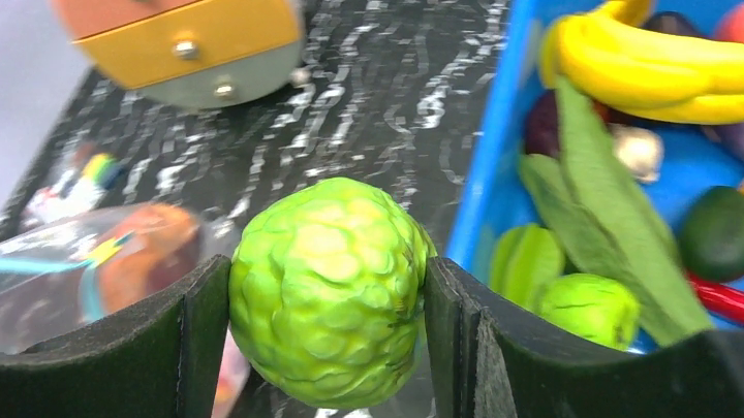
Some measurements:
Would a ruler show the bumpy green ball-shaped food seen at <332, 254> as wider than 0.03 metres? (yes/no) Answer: Yes
